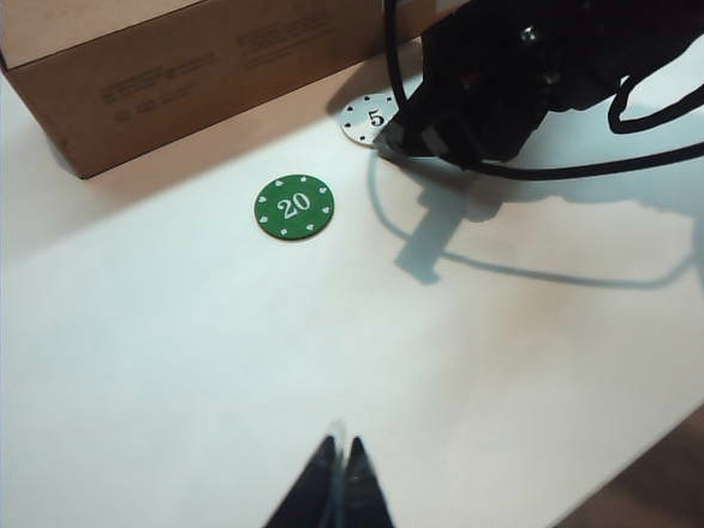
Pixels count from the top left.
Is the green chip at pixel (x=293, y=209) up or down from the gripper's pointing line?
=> Down
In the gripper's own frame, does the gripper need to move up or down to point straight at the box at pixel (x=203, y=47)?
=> Up
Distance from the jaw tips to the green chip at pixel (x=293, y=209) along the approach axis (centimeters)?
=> 17 centimeters
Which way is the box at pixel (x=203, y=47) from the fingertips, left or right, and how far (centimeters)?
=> Left: 8 centimeters
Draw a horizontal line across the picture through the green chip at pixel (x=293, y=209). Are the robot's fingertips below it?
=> Yes
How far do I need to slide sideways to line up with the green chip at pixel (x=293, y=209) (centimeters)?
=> Left: 4 centimeters
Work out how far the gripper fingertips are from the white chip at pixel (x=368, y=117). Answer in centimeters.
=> 23 centimeters
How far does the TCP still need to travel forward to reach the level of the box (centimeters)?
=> 21 centimeters
